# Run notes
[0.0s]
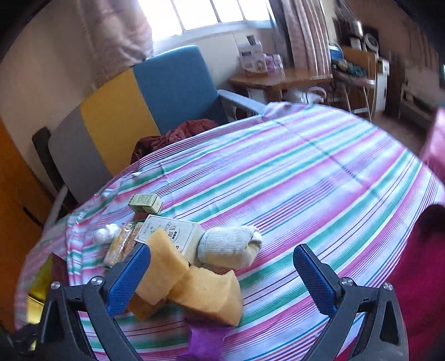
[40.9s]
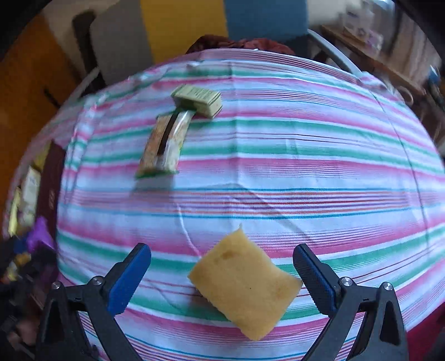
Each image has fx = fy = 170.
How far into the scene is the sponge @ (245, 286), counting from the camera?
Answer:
Looks like 4.1 inches.
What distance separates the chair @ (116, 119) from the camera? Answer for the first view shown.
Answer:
The chair @ (116, 119) sits about 28.7 inches away.
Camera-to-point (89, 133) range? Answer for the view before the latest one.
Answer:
Its depth is about 27.8 inches.
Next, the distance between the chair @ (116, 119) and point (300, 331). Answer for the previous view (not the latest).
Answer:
Roughly 41.1 inches in a straight line.
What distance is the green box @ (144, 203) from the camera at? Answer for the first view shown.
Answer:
It's 12.2 inches away.
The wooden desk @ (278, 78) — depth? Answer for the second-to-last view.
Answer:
Approximately 29.9 inches.
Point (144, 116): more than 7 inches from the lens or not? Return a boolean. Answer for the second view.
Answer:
true
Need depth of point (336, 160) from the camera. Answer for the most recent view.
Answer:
7.1 inches, roughly.
